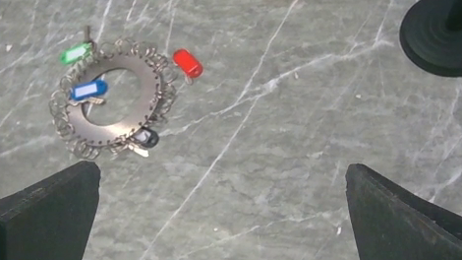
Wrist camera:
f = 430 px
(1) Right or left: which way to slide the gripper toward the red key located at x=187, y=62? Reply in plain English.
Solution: Left, no doubt.
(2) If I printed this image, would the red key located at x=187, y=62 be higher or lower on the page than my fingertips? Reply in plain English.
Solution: The red key located at x=187, y=62 is higher in the image.
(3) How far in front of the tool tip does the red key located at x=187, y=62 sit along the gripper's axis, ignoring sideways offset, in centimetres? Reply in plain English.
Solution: 32.8 centimeters in the pointing direction.
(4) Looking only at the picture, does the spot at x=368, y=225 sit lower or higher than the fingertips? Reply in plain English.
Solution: The spot at x=368, y=225 is lower in the picture.
